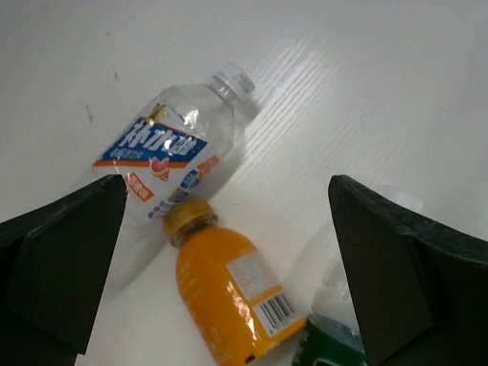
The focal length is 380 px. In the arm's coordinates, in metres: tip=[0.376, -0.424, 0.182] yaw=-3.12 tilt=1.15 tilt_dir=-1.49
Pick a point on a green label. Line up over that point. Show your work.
Green label: at (320, 349)
Where the gripper would land: (260, 212)
Gap right in the image ≈ 0.040 m
Gap up in the image ≈ -0.088 m
Image right, in the arm's axes = (cos(yaw), sin(yaw)) = (cos(-3.12), sin(-3.12)) = (-1.000, -0.022)
Image up, in the arm's axes = (-sin(yaw), cos(yaw)) = (0.022, -1.000)
Move = gap right × image right + gap up × image up = 0.040 × (-1.000, -0.022) + (-0.088) × (0.022, -1.000) = (-0.042, 0.087) m
Goal = tip + move = (0.376, -0.424) + (-0.042, 0.087) = (0.334, -0.337) m
Length of the move = √((-0.042)² + 0.087²) = 0.097 m
Lined up already (within 0.02 m)? 0.097 ≥ 0.02, so no
